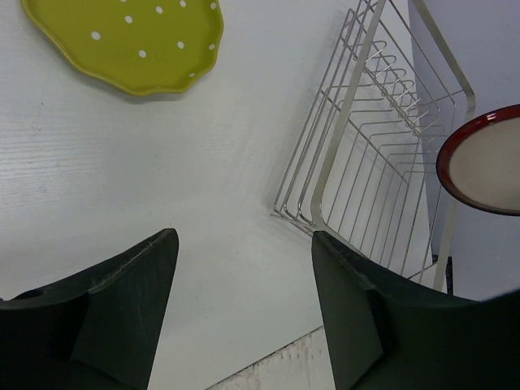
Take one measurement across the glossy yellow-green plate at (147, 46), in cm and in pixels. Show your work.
Real size ≈ 16.0 cm
Edge pixels: (58, 47), (218, 47)
Size in the image = 218 − 58 = 160 px
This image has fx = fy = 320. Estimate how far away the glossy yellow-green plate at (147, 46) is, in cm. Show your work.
Depth = focal length × real size / size in the image = 320 × 16.0 / 160 = 32.0 cm
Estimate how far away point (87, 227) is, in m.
0.29
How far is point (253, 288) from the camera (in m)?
0.40
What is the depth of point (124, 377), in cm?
9.1
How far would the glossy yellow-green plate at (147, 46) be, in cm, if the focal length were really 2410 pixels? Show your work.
Depth = focal length × real size / size in the image = 2410 × 16.0 / 160 = 241.0 cm
